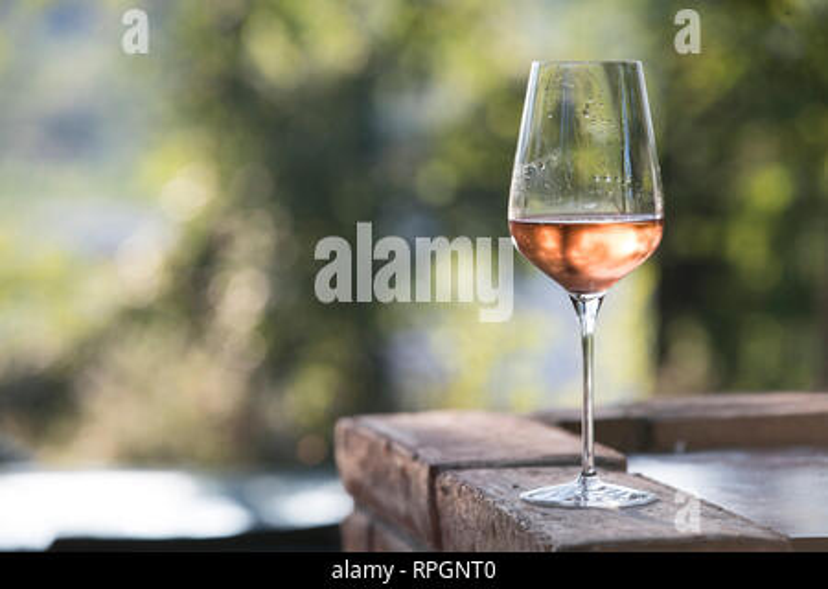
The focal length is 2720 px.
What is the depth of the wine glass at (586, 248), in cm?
141.4
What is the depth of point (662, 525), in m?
1.373
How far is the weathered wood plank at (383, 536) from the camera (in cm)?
169.2
